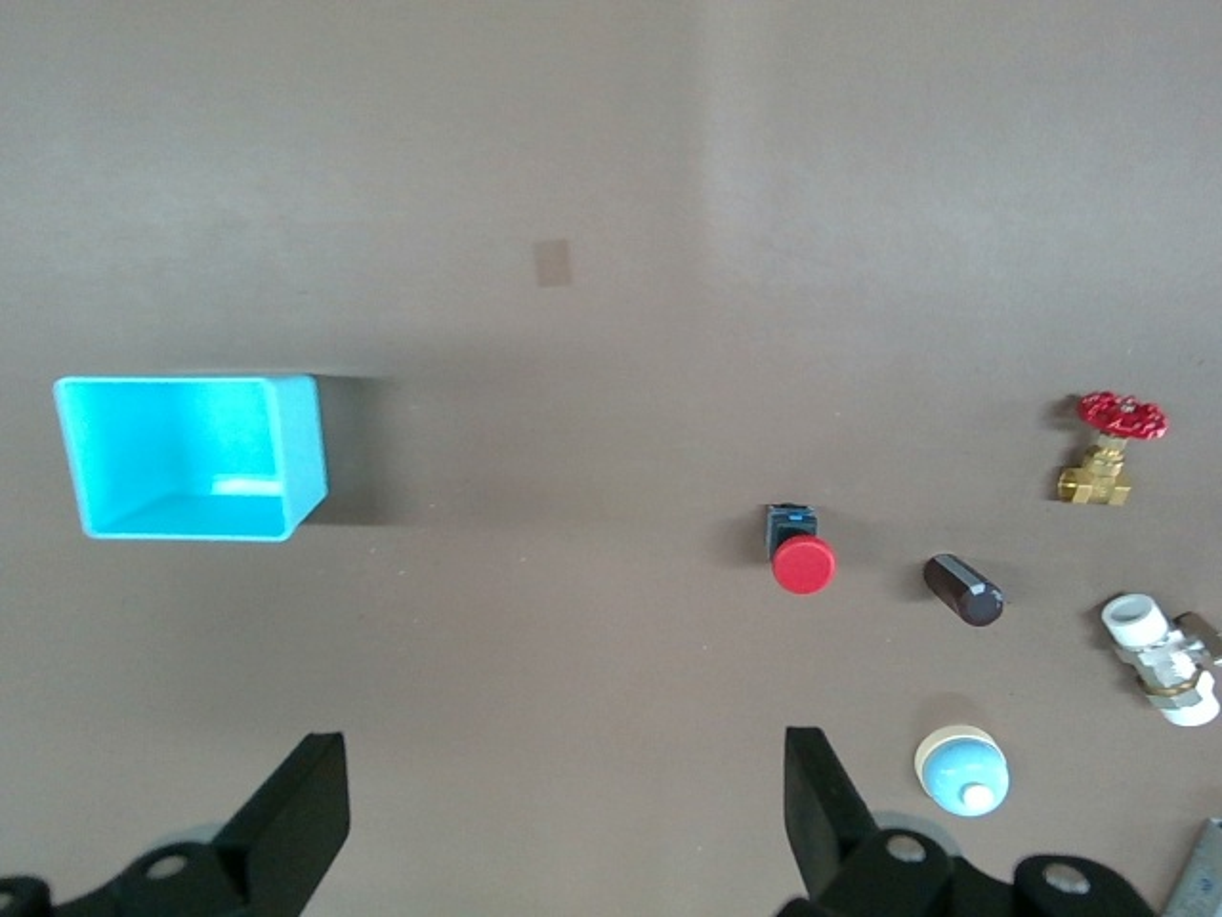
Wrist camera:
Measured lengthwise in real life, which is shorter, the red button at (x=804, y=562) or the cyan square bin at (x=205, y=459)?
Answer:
The red button.
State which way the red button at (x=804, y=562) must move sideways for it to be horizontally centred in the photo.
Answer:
Left.
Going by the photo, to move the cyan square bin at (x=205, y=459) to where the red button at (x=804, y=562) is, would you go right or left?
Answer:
Right.
